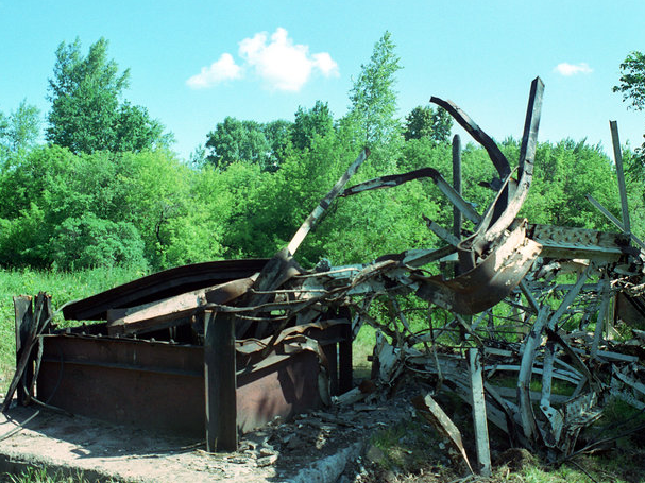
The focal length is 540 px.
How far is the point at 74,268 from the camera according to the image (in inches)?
962

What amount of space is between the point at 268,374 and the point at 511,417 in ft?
9.99

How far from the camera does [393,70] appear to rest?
26885 mm

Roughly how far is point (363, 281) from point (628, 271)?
4131 mm

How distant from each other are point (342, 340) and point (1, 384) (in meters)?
5.70

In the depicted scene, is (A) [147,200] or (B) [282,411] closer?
(B) [282,411]

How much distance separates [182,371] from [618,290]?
634cm

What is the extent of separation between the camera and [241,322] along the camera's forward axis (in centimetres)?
640

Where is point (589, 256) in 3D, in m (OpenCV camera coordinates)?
(3.43, 0.19, 6.69)

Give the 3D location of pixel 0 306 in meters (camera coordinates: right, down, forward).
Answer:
(-7.75, 1.57, 13.61)

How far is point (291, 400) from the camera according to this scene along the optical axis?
6.75 metres

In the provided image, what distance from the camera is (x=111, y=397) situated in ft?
21.9

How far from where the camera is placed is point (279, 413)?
6554 mm

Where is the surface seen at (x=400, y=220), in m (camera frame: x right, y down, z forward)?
(3.08, -0.84, 21.13)

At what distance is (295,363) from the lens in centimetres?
684

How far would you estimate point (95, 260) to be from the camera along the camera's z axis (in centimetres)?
2403

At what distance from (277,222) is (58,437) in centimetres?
1799

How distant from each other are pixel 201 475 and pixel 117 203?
23966mm

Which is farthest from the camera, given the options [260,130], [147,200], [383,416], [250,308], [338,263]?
[260,130]

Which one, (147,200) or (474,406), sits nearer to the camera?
(474,406)

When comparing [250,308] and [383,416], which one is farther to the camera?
[383,416]

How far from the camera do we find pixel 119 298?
7.15 metres

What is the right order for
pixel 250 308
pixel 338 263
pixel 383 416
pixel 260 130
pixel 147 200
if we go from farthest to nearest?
pixel 260 130
pixel 147 200
pixel 338 263
pixel 383 416
pixel 250 308
